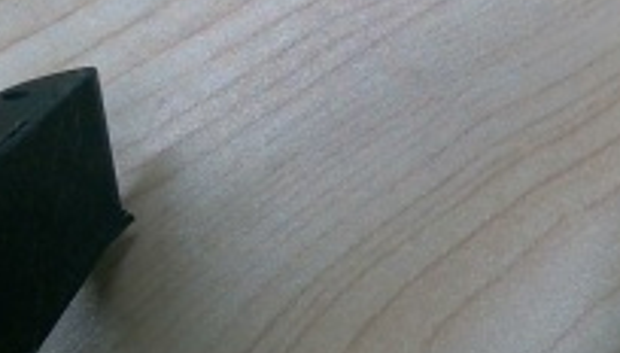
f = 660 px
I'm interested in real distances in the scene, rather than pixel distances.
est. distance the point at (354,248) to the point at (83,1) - 6 centimetres
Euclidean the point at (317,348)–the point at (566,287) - 4 centimetres
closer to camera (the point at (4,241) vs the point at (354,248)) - the point at (4,241)
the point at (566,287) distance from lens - 9 centimetres
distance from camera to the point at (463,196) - 10 centimetres
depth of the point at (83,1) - 11 centimetres
